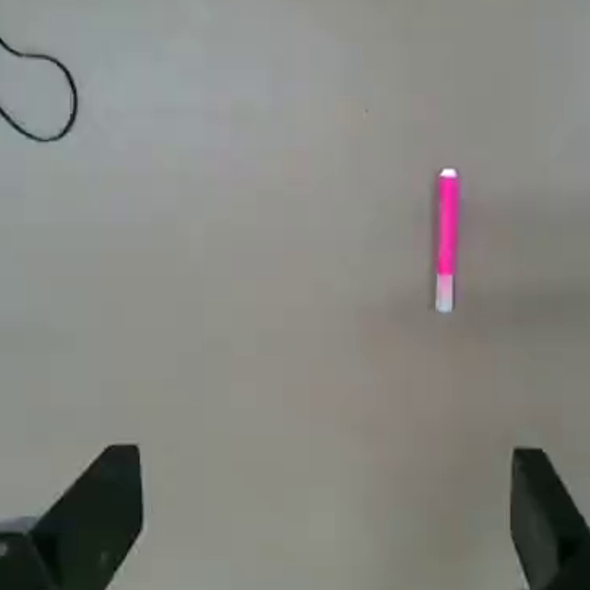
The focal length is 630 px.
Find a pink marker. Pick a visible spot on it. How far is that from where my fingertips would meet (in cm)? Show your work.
Where the fingertips would meet: at (330, 457), depth ≈ 15.6 cm
Pink marker: at (446, 239), depth ≈ 58.3 cm
Ahead = object depth − fingertip depth = 58.3 − 15.6 = 42.7 cm
Right of the fingertips ≈ 8.4 cm
Down from the fingertips ≈ -6.3 cm
Distance = √(ahead² + right² + down²) = √(42.7² + 8.4² + (-6.3)²) = 44.0 cm
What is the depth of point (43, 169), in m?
0.58
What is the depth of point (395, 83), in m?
0.57
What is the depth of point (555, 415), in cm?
62.3
